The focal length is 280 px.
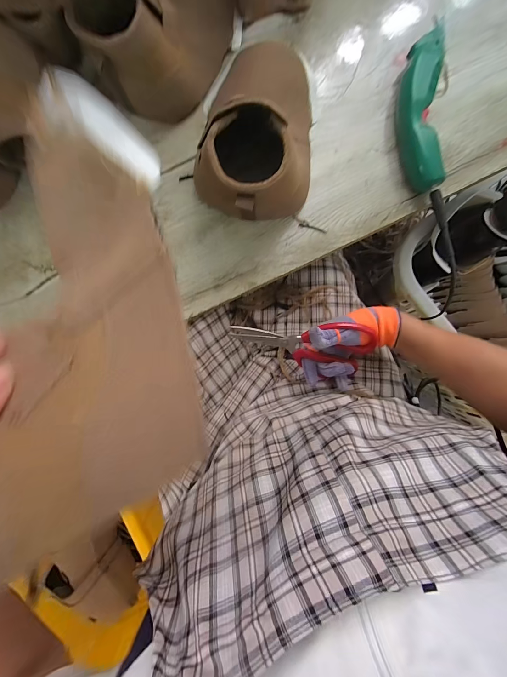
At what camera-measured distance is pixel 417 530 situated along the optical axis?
0.18 metres

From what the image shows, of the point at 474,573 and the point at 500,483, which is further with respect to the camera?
the point at 500,483

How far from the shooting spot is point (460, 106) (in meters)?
0.43

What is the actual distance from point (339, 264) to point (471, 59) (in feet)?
1.19

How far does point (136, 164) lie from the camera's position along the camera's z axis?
0.14 m

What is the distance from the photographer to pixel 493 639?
140 millimetres

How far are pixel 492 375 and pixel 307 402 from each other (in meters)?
0.21

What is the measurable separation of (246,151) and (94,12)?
9.23 inches

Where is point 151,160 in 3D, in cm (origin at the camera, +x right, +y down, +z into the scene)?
(-5.2, -9.1, 14.4)

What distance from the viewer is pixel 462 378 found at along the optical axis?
1.105 feet

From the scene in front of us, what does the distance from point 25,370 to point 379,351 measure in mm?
427

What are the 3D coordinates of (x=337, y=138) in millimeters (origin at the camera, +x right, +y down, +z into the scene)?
(126, -301, 426)

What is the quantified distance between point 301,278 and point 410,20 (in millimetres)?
424

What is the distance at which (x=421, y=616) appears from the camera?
0.500ft

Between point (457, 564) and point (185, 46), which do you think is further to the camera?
point (185, 46)

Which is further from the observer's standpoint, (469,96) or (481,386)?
(469,96)

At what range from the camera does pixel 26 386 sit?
4.77 inches

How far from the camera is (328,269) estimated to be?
45.6 centimetres

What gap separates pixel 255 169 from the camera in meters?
0.44

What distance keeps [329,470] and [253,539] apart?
0.07 meters

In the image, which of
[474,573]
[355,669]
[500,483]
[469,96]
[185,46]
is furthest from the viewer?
[469,96]

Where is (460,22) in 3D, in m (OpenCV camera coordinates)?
(0.320, -0.488, 0.439)

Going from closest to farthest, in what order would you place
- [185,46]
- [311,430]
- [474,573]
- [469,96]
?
1. [474,573]
2. [311,430]
3. [185,46]
4. [469,96]
